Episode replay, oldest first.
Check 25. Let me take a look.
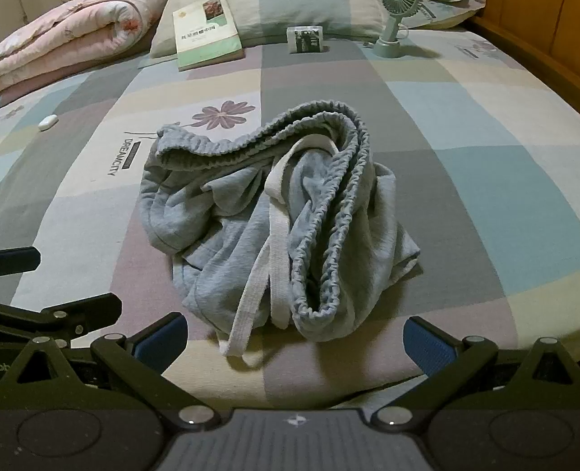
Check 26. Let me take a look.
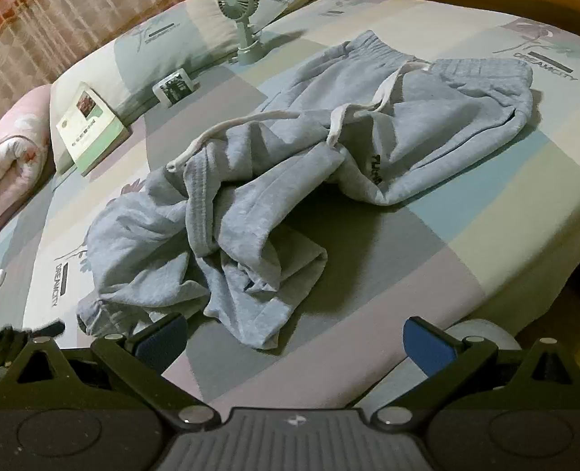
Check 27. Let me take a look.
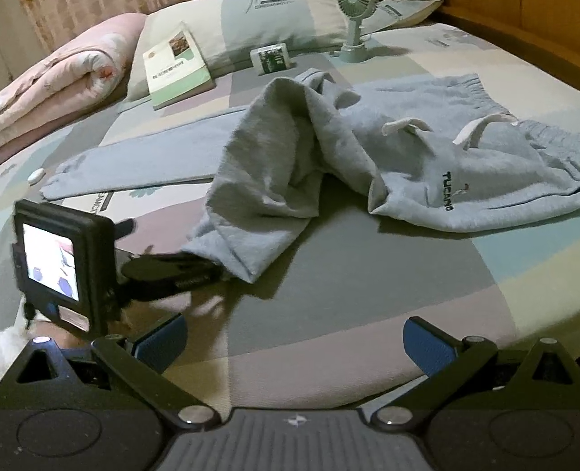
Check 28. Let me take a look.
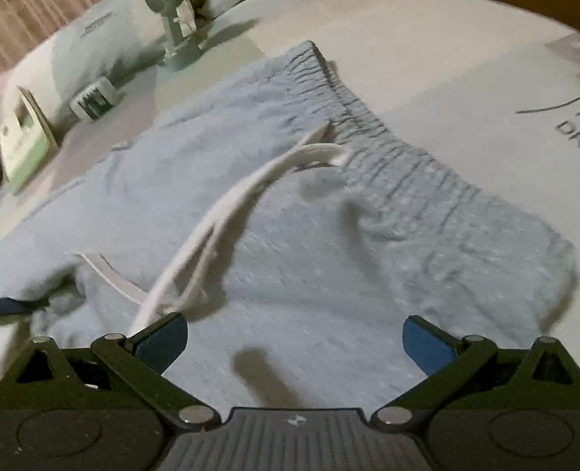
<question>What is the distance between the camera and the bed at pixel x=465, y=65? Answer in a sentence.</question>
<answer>Its depth is about 23.2 centimeters.</answer>
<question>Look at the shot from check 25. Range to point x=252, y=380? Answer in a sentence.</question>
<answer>It's about 25.8 centimeters away.</answer>
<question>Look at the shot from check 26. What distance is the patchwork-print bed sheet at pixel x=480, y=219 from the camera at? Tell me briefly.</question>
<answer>Roughly 24.6 centimeters.</answer>
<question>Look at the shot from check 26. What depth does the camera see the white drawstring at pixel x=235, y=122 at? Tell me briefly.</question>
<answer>25.2 centimeters or so.</answer>
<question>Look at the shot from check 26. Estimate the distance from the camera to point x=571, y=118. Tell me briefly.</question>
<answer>Depth: 25.0 centimeters.</answer>
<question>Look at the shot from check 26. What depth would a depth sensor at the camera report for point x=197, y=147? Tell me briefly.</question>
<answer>Somewhere near 23.4 centimeters.</answer>
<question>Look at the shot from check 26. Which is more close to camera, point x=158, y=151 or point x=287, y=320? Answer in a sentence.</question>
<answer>Point x=287, y=320 is closer to the camera.</answer>
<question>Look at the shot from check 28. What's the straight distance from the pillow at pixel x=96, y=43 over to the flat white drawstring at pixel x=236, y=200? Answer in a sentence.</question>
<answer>It comes to 65.6 centimeters.</answer>
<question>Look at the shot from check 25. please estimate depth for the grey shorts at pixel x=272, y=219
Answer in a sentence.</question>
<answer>That's 24.9 centimeters.</answer>
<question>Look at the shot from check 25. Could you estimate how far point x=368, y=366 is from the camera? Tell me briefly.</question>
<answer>Estimated at 25.6 centimeters.</answer>
